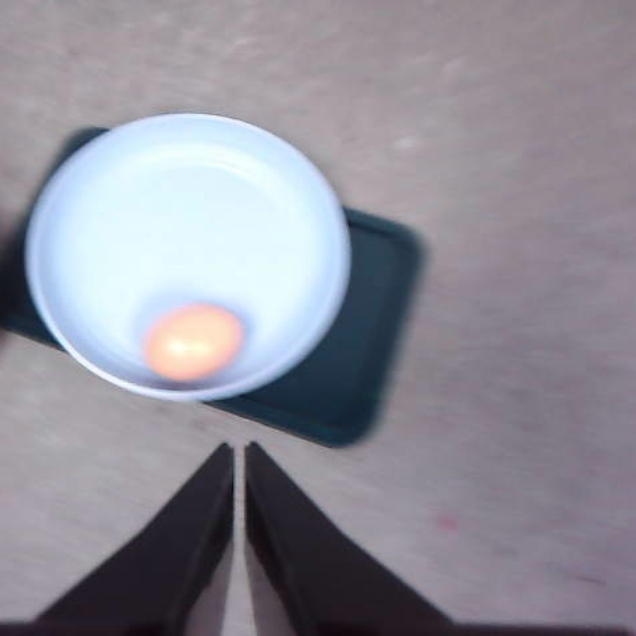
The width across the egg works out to 4.3 centimeters.
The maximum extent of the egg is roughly 6.2 centimeters.
